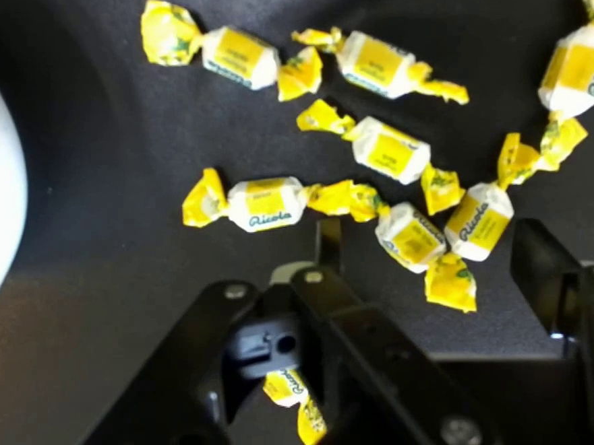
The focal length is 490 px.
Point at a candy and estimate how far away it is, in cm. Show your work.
Location: (379, 66)
Edge pixels: (295, 32), (465, 103)
Size in pixels = √((465 − 295)² + (103 − 32)²) = 184 px
Actual size ≈ 5.6 cm
Distance = focal length × actual size / size in pixels = 490 × 5.6 / 184 = 14.9 cm
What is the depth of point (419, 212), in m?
0.175
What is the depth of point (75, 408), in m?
0.208
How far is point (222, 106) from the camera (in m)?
0.165
